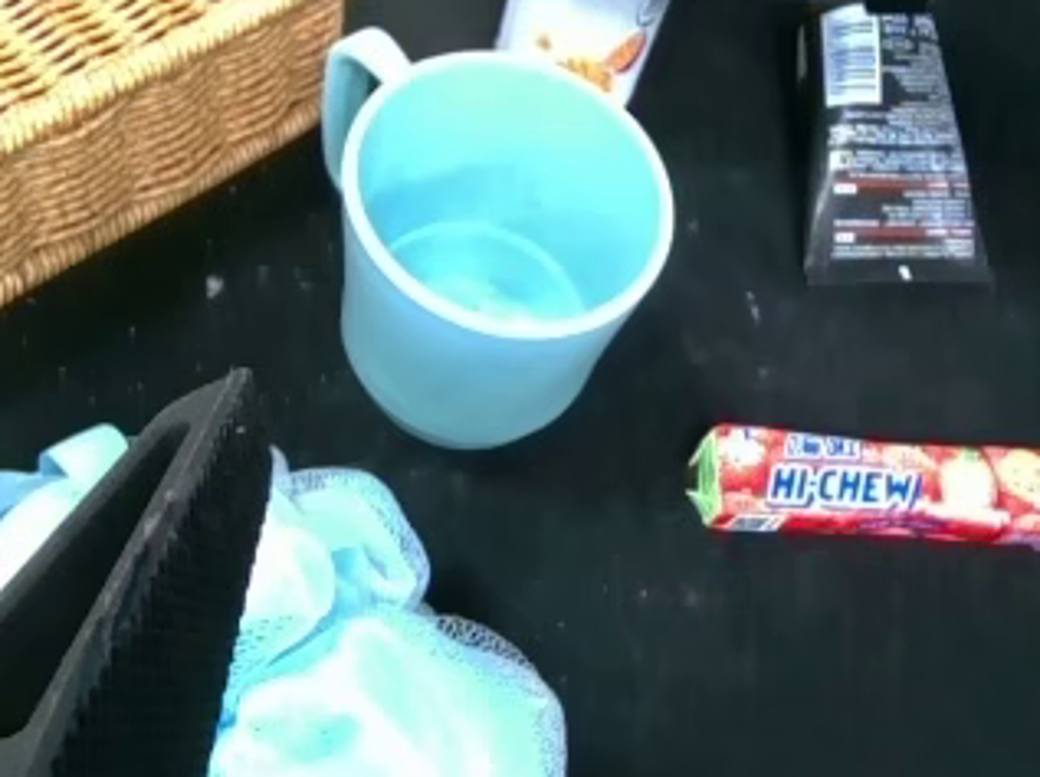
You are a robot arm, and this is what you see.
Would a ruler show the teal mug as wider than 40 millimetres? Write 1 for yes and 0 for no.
1
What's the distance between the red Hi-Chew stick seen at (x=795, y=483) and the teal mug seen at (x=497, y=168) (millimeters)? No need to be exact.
128
